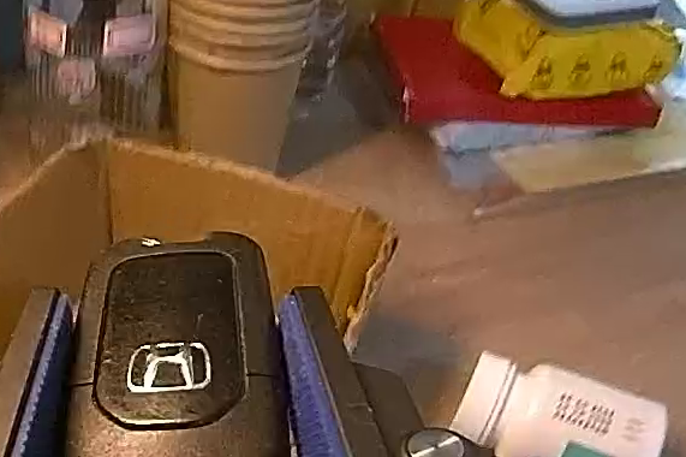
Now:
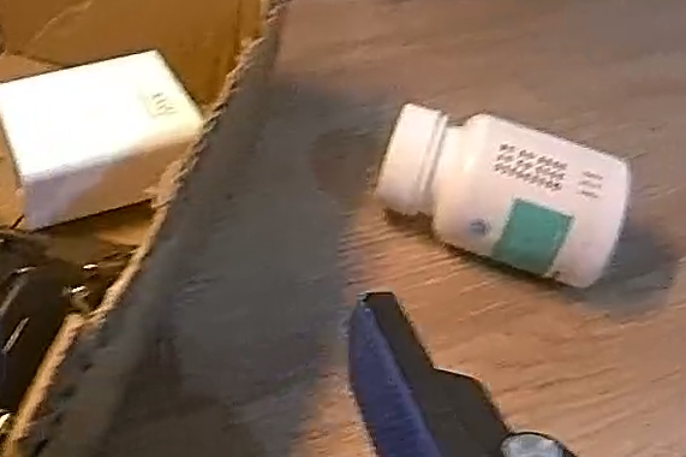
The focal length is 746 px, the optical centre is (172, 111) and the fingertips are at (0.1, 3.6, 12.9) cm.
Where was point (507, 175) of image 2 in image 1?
[564, 422]
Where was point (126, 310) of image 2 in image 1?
out of view
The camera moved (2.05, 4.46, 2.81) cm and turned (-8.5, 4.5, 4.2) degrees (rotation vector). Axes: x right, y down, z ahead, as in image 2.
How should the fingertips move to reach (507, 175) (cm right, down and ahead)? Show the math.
Match in image 1: (564, 422)
Lens distortion: too large to triangulate
Estimated depth ~ 19.9 cm
Right of the camera ~ 9.6 cm
Down from the camera ~ 1.8 cm
From the fingertips = (right, down, depth) - fingertips = (9.6, 1.8, 19.9) - (0.1, 3.6, 12.9) = (9.5, -1.8, 7.0) cm
Between the fingers? no
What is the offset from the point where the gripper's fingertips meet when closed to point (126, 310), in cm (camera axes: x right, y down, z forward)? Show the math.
Match in image 1: out of view, so can't triangulate
Estimated depth ~ 13.9 cm
Right of the camera = (x - centre x) * depth / focal length = (126 - 172) * 13.9 / 746 = -0.9 cm
Down from the camera = (y - centre y) * depth / focal length = (310 - 111) * 13.9 / 746 = 3.7 cm
From the fingertips = (right, down, depth) - fingertips = (-0.9, 3.7, 13.9) - (0.1, 3.6, 12.9) = (-1.0, 0.1, 1.0) cm
Between the fingers? maybe
